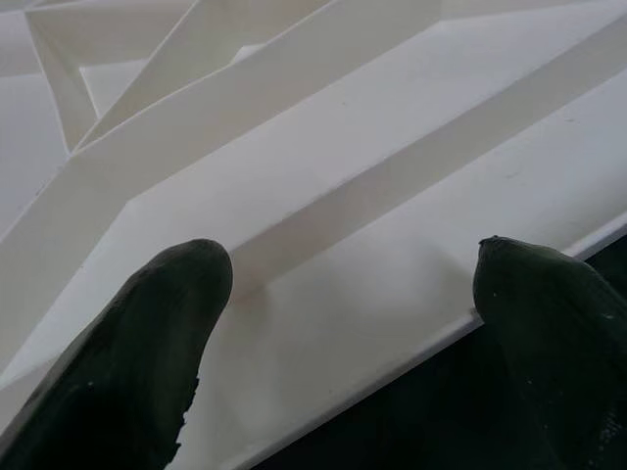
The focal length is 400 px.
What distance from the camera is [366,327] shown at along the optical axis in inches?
4.82

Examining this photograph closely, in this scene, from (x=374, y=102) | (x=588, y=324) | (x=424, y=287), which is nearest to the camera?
(x=588, y=324)

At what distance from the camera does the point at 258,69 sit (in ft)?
0.563

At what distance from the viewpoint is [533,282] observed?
7.6 cm

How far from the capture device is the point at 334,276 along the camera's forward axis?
137mm

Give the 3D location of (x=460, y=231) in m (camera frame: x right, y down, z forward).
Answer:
(0.050, -0.001, 0.136)

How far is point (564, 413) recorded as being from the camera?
0.224 feet

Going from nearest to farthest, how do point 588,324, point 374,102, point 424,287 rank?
point 588,324, point 424,287, point 374,102

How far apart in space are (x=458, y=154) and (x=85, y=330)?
130 millimetres

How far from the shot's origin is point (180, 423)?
74 millimetres

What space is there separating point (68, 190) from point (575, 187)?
181 millimetres

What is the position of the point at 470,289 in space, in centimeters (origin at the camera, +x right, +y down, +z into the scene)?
(4.7, 1.7, 12.0)

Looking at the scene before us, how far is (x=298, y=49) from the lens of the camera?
0.174 metres

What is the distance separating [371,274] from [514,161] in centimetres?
6.9

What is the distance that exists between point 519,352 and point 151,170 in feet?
0.485

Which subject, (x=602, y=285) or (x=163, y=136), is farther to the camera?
(x=163, y=136)

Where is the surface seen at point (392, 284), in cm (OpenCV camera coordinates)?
(2.5, 1.7, 13.0)

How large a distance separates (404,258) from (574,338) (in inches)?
2.87

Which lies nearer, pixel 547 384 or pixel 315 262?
pixel 547 384

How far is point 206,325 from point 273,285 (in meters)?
0.050

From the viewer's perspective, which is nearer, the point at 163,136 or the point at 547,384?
the point at 547,384

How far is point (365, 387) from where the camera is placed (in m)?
0.108

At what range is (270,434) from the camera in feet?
0.348
